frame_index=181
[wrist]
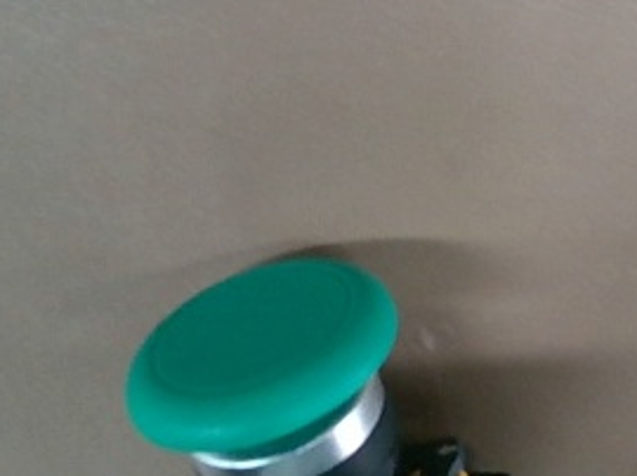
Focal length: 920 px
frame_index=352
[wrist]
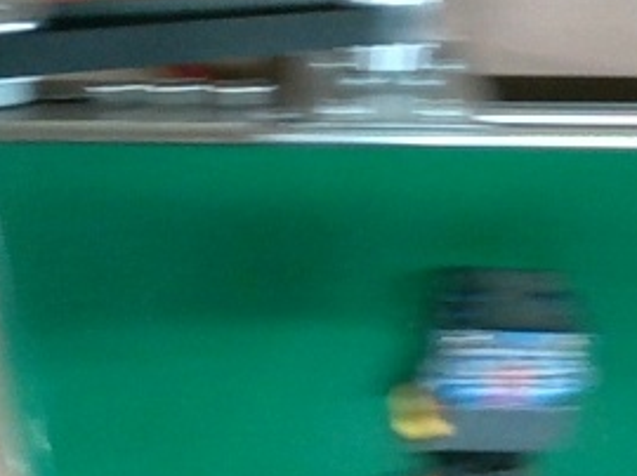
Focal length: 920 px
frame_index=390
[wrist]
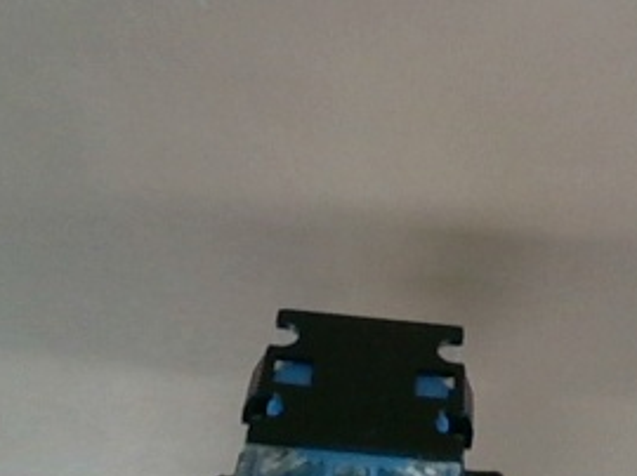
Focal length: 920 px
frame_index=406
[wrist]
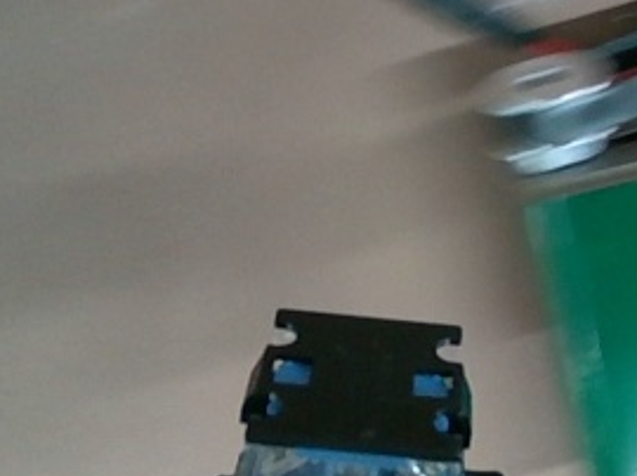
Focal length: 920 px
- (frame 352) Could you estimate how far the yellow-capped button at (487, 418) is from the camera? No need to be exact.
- By my estimate, the yellow-capped button at (487, 418) is 23 centimetres from the camera.
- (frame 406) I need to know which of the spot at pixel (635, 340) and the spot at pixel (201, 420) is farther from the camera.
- Of the spot at pixel (635, 340) and the spot at pixel (201, 420), the one with the larger depth is the spot at pixel (201, 420).
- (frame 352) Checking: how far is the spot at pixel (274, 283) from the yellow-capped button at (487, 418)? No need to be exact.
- Taking depth into account, the spot at pixel (274, 283) and the yellow-capped button at (487, 418) are 6 centimetres apart.
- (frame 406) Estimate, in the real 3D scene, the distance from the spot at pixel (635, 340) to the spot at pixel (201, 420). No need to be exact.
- The spot at pixel (201, 420) lies at a distance from the spot at pixel (635, 340) of about 18 centimetres.
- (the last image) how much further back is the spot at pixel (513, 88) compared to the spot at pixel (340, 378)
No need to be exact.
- Along the optical axis, the spot at pixel (513, 88) is offset behind the spot at pixel (340, 378) by 7 centimetres.
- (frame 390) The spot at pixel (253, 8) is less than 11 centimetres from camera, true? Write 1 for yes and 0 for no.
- 0
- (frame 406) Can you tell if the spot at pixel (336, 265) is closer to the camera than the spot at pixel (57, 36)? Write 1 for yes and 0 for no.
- 0
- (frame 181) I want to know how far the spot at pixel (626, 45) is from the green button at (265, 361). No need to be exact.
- From the spot at pixel (626, 45) to the green button at (265, 361) it is 7 centimetres.
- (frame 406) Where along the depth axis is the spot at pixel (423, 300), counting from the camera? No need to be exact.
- The spot at pixel (423, 300) has a depth from the camera of 33 centimetres.
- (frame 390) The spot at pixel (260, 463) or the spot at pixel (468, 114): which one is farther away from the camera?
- Of the spot at pixel (260, 463) and the spot at pixel (468, 114), the more remote from the camera is the spot at pixel (468, 114).
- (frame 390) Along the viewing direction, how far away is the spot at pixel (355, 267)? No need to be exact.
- Along the camera's viewing axis, the spot at pixel (355, 267) is 20 centimetres out.
